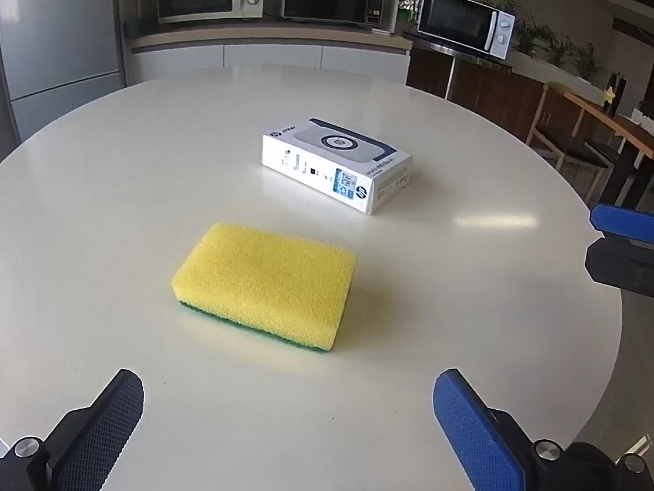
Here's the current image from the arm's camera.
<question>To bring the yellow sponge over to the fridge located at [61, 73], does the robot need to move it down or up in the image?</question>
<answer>Up</answer>
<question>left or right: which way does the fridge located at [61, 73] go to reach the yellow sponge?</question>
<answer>Right</answer>
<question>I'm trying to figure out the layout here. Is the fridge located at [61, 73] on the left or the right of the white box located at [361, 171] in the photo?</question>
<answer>Left</answer>
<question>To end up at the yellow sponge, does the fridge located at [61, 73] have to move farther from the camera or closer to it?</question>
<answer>Closer</answer>
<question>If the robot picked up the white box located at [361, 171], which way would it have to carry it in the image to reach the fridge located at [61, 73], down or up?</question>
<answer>Up</answer>
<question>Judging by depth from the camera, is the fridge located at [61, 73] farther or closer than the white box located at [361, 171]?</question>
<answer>Farther</answer>
